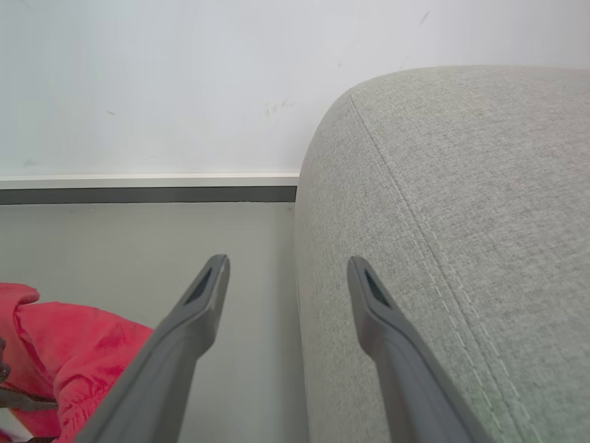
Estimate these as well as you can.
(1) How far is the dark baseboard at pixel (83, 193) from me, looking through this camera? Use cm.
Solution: 61.3 centimetres
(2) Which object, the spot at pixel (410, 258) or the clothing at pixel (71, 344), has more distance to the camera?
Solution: the clothing at pixel (71, 344)
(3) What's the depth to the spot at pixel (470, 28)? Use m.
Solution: 0.472 metres
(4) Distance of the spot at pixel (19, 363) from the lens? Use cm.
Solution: 24.4 centimetres
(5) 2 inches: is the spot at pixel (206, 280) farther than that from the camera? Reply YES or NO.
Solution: YES
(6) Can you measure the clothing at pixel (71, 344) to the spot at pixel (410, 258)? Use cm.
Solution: 26.8 centimetres
